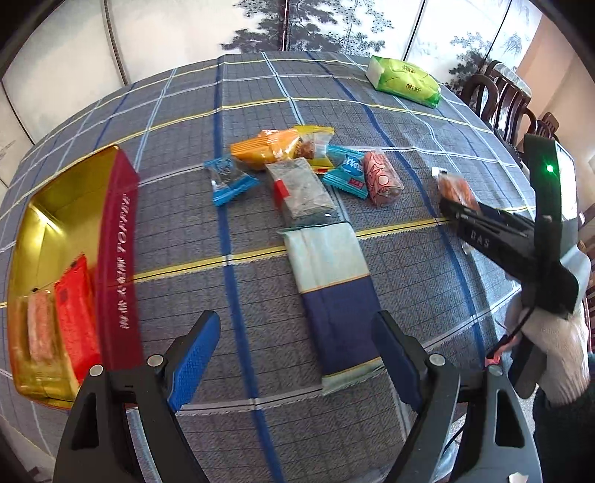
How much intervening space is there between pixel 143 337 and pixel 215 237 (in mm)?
103

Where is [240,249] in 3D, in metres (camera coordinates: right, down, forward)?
(-0.044, -0.003, 0.178)

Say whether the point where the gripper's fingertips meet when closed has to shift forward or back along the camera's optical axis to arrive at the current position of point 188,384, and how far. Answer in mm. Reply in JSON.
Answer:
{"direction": "back", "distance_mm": 62}

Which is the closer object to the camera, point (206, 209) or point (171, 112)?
point (206, 209)

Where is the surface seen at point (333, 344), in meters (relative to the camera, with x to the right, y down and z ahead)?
(0.024, 0.061, 0.140)

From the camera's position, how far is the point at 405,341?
80 millimetres

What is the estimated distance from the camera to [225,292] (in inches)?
6.42

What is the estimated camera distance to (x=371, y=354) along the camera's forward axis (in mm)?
137

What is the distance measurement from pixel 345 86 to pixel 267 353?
408 mm

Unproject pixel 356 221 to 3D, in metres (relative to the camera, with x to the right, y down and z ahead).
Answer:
(0.053, -0.027, 0.197)

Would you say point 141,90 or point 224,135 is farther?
point 141,90

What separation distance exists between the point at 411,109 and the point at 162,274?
439 millimetres

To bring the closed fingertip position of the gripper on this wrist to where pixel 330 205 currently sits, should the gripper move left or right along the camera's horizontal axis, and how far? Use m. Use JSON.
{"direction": "right", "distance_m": 0.026}

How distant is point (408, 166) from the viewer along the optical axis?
0.776 feet

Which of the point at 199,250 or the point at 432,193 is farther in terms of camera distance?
the point at 432,193

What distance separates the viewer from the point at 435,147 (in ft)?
0.876

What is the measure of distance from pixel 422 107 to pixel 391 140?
185 mm

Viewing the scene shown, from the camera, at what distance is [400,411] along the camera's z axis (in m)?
0.133

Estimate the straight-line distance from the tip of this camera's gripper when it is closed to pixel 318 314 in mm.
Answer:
24

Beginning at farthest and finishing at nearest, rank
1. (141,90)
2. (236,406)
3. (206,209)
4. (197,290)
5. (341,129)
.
(141,90), (341,129), (206,209), (197,290), (236,406)

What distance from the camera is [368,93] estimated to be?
0.309 metres

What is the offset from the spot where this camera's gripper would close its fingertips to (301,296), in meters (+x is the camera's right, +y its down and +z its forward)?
(0.004, -0.005, 0.024)

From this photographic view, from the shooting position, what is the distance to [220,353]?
14.5cm

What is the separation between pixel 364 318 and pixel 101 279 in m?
0.182

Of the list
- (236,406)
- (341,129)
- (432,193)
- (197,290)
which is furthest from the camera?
(341,129)

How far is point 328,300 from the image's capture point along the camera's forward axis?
0.152 metres

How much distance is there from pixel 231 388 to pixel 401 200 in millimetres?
228
